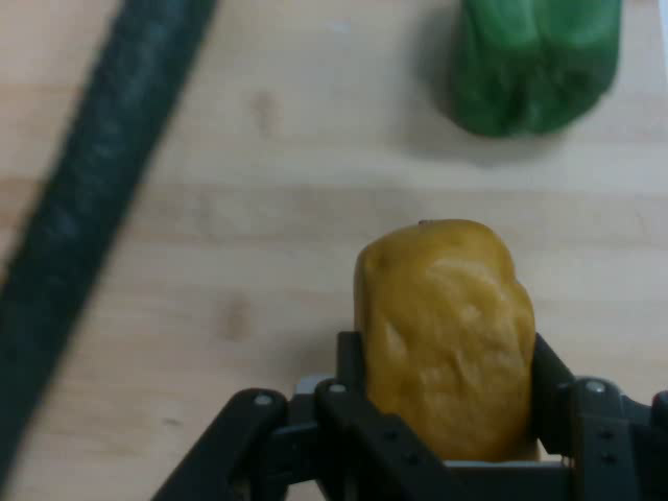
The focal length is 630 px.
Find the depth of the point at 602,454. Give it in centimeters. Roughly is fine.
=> 11 cm
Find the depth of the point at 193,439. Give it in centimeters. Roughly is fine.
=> 26 cm
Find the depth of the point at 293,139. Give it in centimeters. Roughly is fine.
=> 29 cm
